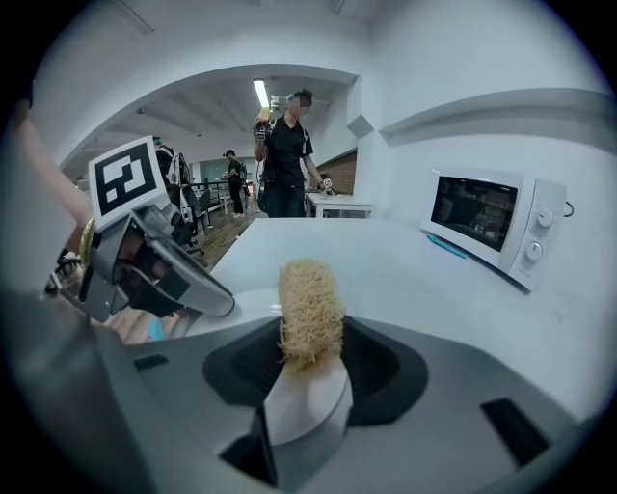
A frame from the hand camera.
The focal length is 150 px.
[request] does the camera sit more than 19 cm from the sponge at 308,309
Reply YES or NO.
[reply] NO
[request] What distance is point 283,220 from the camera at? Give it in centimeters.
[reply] 53.5 cm
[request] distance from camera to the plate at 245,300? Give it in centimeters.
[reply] 15.7 cm
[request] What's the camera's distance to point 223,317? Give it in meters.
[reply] 0.132 m
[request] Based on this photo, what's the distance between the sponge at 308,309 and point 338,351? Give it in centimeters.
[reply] 4.1 cm
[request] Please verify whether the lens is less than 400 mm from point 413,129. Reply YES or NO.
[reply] NO
